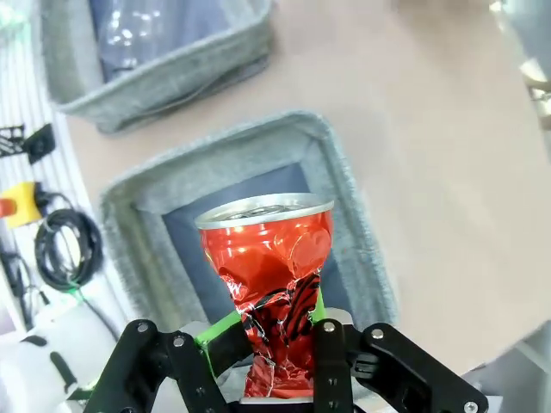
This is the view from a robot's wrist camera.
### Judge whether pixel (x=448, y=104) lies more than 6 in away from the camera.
yes

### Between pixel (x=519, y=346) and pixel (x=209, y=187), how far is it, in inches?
distance from pixel (x=209, y=187) to pixel (x=519, y=346) is roughly 67.3 in

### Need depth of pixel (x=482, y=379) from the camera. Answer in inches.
The estimated depth of pixel (x=482, y=379) from the camera is 46.3 in.

